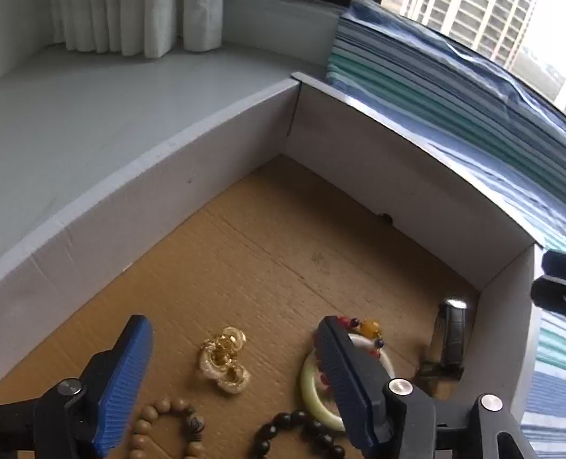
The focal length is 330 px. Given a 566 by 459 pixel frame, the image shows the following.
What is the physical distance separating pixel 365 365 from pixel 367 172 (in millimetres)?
275

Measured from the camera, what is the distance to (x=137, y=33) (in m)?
0.465

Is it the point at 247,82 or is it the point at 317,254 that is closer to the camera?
the point at 317,254

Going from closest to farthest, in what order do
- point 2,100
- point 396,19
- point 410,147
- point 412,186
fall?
point 410,147 < point 412,186 < point 2,100 < point 396,19

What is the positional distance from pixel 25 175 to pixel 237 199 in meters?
0.258

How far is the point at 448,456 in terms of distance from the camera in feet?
0.596

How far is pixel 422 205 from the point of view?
317 mm

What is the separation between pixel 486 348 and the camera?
9.51 inches

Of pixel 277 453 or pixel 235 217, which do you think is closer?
pixel 277 453

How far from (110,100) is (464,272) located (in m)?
0.517

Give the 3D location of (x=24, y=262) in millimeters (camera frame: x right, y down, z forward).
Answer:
(-148, 19, 147)

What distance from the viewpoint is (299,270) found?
293mm

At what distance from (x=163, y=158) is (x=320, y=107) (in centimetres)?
17.9

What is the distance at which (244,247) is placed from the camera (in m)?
0.295

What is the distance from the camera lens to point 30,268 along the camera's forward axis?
153mm

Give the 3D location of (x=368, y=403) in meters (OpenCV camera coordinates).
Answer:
(0.023, 0.043, 0.072)

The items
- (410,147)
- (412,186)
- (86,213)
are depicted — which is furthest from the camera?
(412,186)

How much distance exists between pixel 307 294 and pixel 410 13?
662 millimetres

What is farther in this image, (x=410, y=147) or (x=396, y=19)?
(x=396, y=19)

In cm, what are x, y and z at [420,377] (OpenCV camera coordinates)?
(12.2, 12.3, 24.5)

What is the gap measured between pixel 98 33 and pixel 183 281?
0.523 metres

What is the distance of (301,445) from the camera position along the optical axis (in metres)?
0.201

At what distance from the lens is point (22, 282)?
152mm
